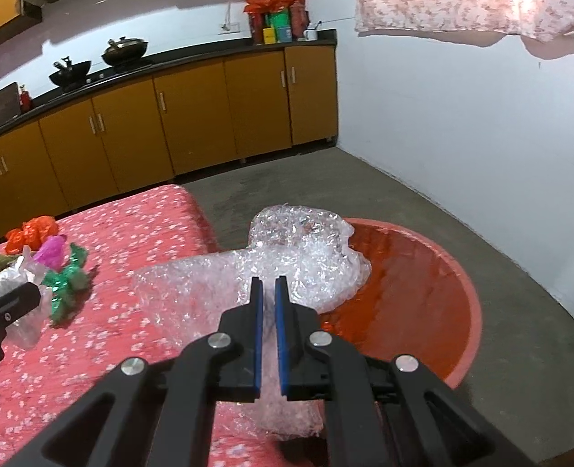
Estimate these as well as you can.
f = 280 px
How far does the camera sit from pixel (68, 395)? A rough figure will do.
0.2m.
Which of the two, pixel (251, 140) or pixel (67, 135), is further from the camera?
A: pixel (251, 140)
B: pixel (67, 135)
A
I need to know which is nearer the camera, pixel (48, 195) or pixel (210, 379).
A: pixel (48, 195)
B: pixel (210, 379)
B
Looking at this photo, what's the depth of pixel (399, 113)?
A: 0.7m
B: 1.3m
B
